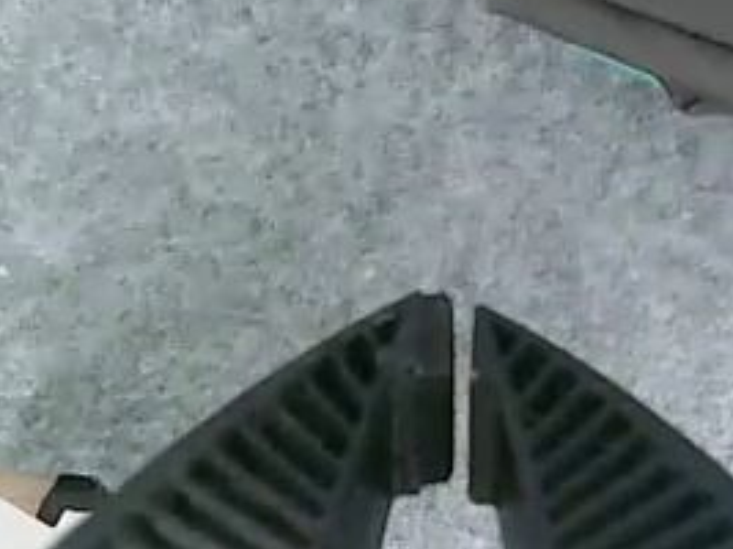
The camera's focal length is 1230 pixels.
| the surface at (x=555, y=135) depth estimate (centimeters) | 24.8 |
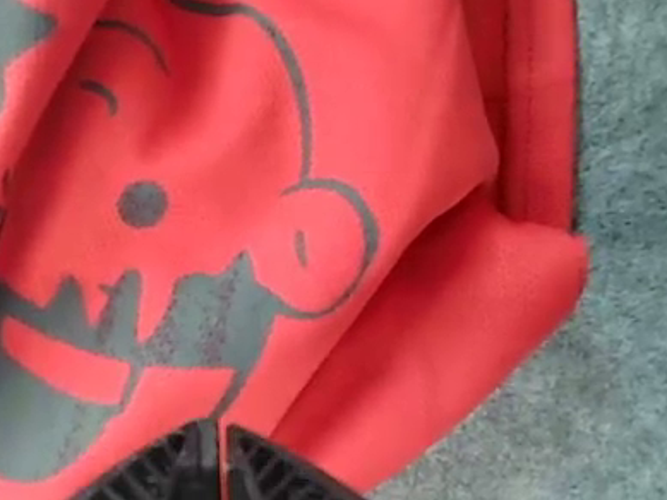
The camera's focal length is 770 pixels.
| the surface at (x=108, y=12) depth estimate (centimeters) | 15.0 |
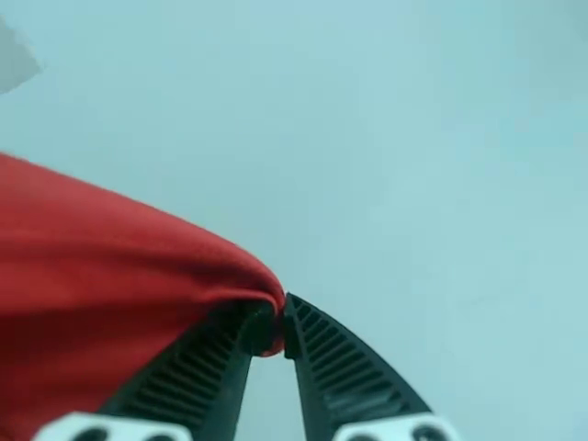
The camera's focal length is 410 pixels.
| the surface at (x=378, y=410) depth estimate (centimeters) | 8.2 |
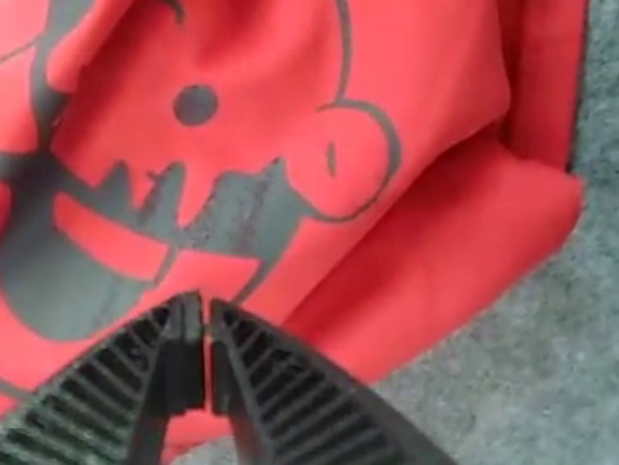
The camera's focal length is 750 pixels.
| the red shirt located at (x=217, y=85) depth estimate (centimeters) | 16.1 |
